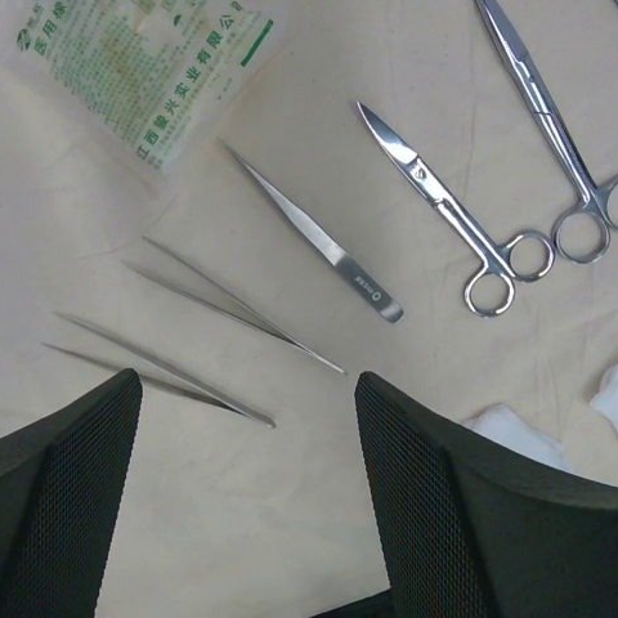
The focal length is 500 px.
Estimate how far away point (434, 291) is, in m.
0.265
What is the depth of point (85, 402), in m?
0.116
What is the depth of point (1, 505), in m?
0.068
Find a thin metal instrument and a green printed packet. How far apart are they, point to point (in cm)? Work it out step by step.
Thin metal instrument: pixel (346, 267), depth ~ 25.9 cm
Green printed packet: pixel (155, 67), depth ~ 20.1 cm
Offset across the image ~ 11.6 cm
Depth offset = 25.9 - 20.1 = 5.8 cm
Distance = sqrt(offset across the image**2 + depth offset**2) = sqrt(11.6**2 + 5.8**2) = 13.0 cm
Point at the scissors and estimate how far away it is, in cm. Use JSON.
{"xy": [595, 196], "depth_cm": 25.4}
